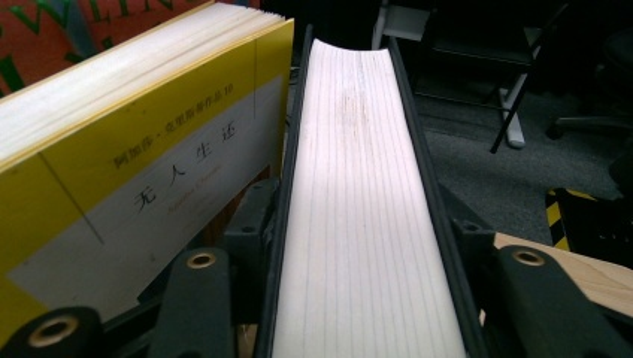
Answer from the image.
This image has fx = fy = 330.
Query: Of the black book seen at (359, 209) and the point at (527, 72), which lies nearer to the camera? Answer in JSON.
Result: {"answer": "black book seen at (359, 209)"}
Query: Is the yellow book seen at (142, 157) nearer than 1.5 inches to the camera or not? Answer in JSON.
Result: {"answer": false}
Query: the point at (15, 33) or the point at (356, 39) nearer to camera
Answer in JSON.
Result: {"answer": "point at (15, 33)"}
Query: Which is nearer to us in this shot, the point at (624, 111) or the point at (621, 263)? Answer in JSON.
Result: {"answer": "point at (621, 263)"}
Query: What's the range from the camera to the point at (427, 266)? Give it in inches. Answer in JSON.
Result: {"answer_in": 2.8}
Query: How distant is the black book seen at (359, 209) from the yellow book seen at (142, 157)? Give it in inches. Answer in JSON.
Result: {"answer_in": 2.3}
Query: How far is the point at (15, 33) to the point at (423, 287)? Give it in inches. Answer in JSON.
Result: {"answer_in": 4.6}
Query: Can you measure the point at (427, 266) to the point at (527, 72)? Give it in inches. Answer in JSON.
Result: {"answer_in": 58.0}
